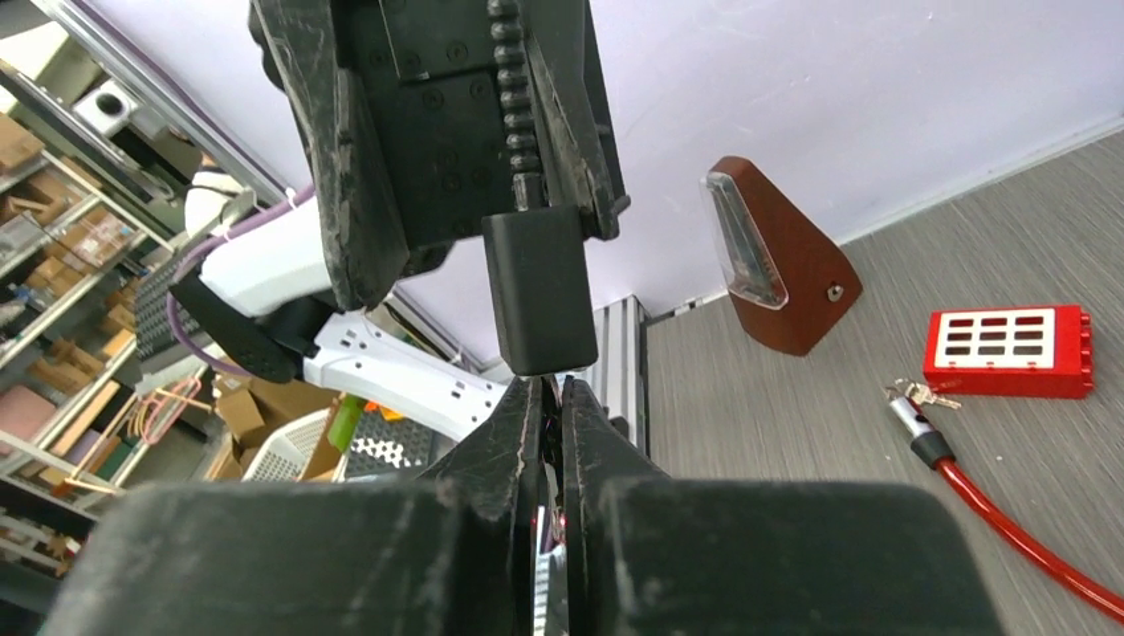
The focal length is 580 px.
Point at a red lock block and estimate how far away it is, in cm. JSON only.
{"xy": [1001, 351], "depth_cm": 43.2}
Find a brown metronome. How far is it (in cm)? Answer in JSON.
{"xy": [794, 285], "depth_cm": 54.7}
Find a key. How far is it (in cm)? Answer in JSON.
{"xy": [919, 391], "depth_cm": 48.1}
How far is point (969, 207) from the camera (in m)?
0.58
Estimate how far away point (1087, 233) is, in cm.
48.7
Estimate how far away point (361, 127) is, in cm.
14.1
